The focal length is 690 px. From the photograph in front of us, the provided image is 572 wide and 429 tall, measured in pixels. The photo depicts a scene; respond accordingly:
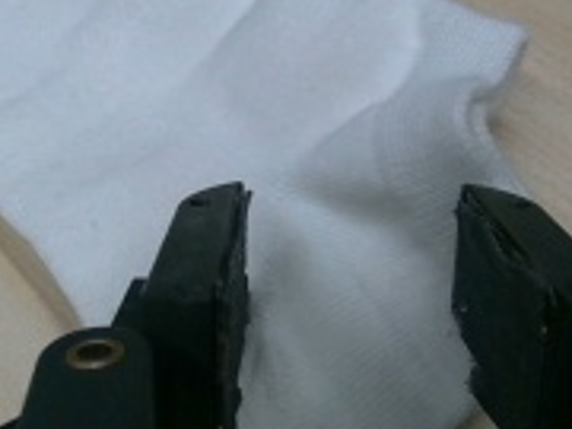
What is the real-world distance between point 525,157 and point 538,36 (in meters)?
0.03

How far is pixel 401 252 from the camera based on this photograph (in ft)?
0.32

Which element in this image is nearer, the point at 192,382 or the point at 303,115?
the point at 192,382

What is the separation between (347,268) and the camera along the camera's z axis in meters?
0.10

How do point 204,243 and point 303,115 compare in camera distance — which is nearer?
point 204,243

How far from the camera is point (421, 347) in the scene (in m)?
0.09

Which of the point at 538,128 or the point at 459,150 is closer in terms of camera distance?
the point at 459,150

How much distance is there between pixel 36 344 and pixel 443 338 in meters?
0.07

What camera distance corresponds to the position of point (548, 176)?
0.13 metres

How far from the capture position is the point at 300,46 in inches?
4.97

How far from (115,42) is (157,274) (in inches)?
3.18

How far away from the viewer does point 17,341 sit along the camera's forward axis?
0.12 meters

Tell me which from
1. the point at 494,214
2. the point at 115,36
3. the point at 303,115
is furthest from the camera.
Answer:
the point at 115,36

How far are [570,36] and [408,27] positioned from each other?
0.04 m

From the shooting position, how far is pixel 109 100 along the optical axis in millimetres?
131

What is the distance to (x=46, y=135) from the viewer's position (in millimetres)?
128

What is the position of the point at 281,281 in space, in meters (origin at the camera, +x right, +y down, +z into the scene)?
(-0.001, 0.009, 0.099)

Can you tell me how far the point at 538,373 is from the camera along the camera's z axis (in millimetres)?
70

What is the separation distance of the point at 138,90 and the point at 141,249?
3.9 centimetres

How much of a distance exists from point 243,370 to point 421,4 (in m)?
0.07

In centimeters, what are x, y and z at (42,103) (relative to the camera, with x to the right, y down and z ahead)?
(-4.7, -2.2, 13.4)

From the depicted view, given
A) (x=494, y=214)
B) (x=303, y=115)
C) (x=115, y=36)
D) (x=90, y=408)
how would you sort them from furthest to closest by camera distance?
1. (x=115, y=36)
2. (x=303, y=115)
3. (x=494, y=214)
4. (x=90, y=408)

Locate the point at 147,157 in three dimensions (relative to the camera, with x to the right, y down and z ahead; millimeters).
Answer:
(-24, -10, 120)
